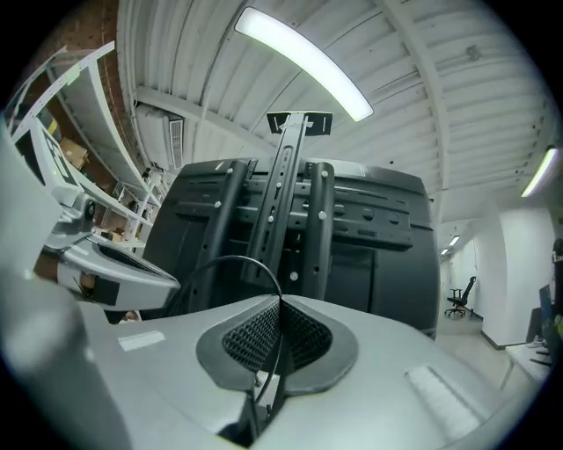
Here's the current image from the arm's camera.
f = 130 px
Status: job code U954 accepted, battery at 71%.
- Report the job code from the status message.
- Job code U954
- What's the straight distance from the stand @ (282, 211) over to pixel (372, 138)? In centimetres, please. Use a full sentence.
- The Euclidean distance from the stand @ (282, 211) to pixel (372, 138) measures 182.9 cm.
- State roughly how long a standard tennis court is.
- A standard tennis court is about 23.8 metres (78 feet) long.
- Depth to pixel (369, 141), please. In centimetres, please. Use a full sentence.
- In camera coordinates, pixel (369, 141) has a depth of 132.3 cm.
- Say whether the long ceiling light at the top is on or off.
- It's on
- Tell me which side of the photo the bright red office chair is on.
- Right side, but it's black
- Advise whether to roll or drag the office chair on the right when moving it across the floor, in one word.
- Roll
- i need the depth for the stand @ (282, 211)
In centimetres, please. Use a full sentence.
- The depth of the stand @ (282, 211) is 28.9 cm.
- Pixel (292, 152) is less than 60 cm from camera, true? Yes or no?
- yes
